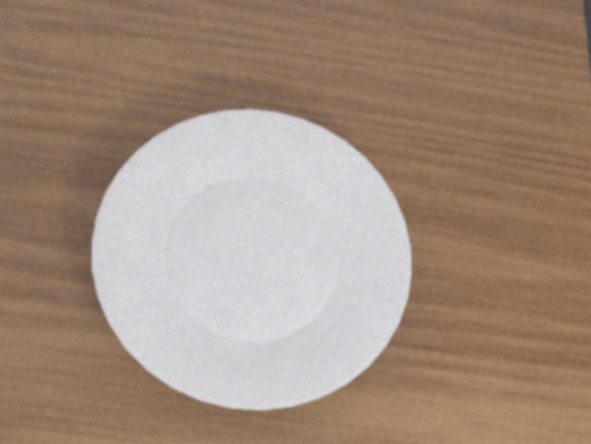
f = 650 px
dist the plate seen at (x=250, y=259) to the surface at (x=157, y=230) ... 6.5 centimetres
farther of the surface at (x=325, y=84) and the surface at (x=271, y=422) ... the surface at (x=325, y=84)
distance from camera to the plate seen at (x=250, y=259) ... 43.0 centimetres
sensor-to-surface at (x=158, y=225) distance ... 42.6 centimetres
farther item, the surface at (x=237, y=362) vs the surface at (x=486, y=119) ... the surface at (x=486, y=119)
